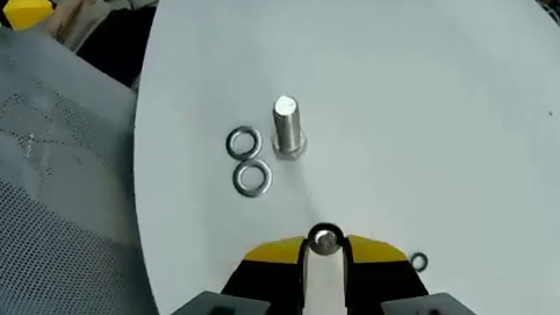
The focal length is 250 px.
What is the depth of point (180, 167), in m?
0.213
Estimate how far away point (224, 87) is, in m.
0.262
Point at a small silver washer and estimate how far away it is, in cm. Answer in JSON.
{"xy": [250, 192], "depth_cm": 20.5}
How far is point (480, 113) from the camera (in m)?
0.263
